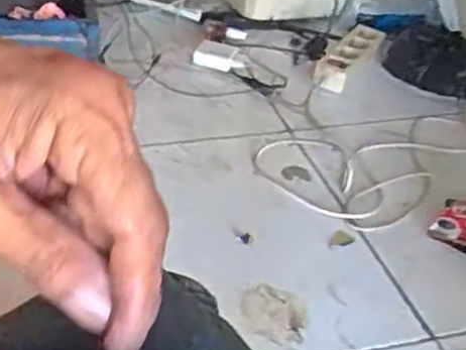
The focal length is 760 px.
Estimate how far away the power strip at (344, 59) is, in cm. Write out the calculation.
Edges: (371, 28), (319, 87)
Real size ≈ 12.8 cm
Size in the image = sqrt((371 - 319)^2 + (87 - 28)^2) = 79 px
Depth = focal length * real size / size in the image = 760 * 12.8 / 79 = 123.1 cm
